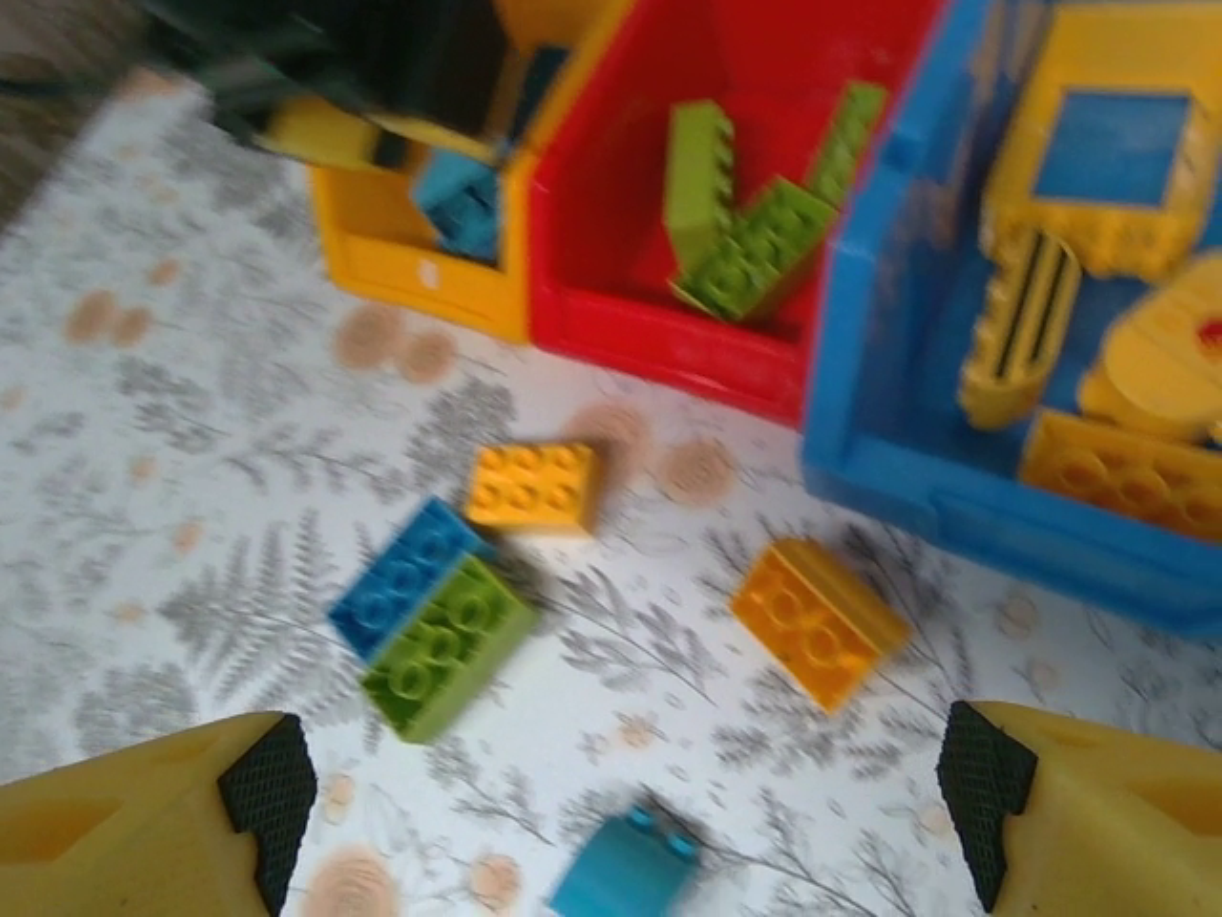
[request] Which sits further from the lens, the green lego at <426, 677> or the yellow bin at <379, 243>?
[reply] The yellow bin.
[request] Camera-to-green brick at <753, 266> range? Round it. Say it as you would aloud.
[reply] Twenty-nine centimetres.
[request] What's the minimum gripper opening that fits around the green lego at <426, 677>? Round it. Say it as you would aloud.
[reply] Four centimetres.
[request] what is distance of the blue bin at <892, 449> to the camera
Round it. Say it as you would aloud.
[reply] Twenty-one centimetres.
[request] Give me a length estimate for the green lego at <426, 677>. Round it. Say it as you would aloud.
[reply] Six centimetres.
